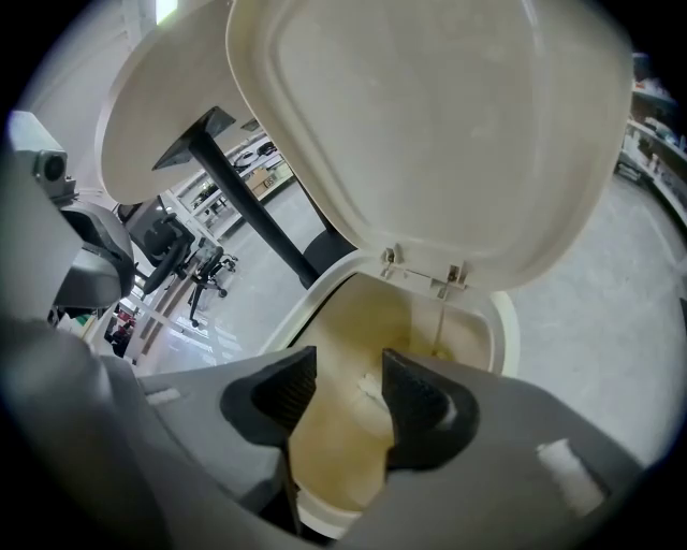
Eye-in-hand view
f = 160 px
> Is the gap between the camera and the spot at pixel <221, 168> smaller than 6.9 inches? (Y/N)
N
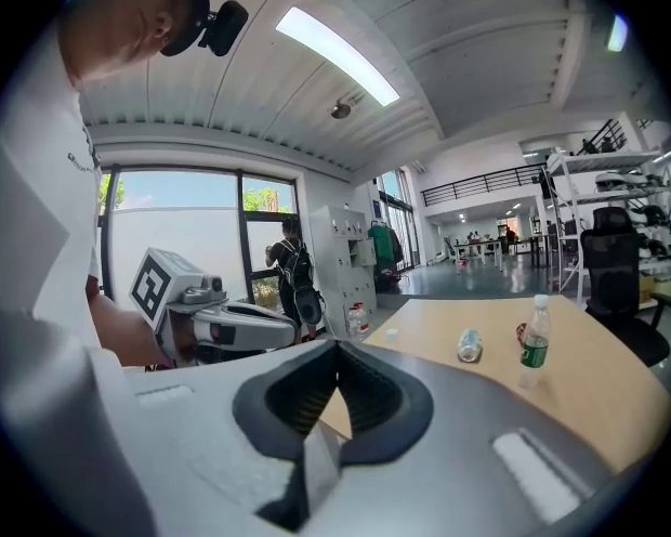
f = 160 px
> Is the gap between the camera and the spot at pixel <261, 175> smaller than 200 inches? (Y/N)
Y
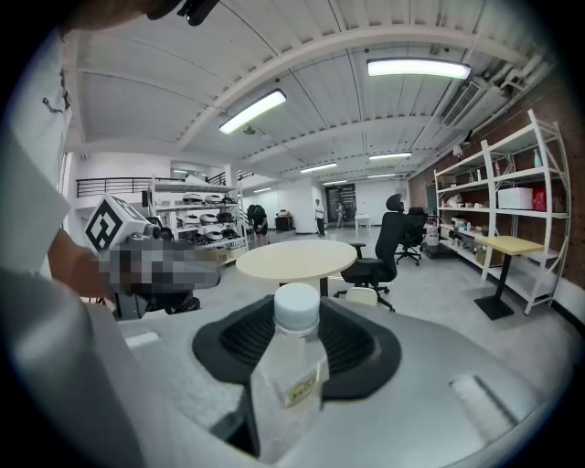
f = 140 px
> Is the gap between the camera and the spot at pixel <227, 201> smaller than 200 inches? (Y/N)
Y
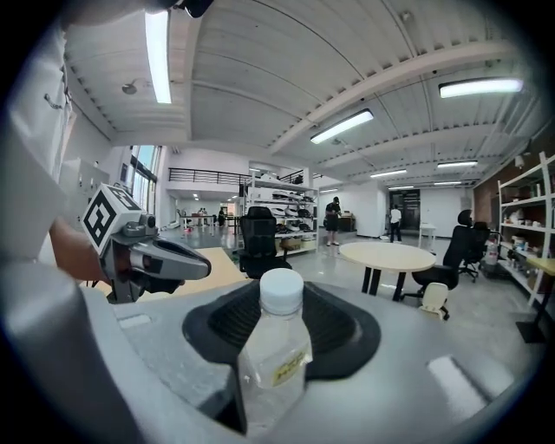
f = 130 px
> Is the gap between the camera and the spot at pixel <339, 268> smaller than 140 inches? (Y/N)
Y
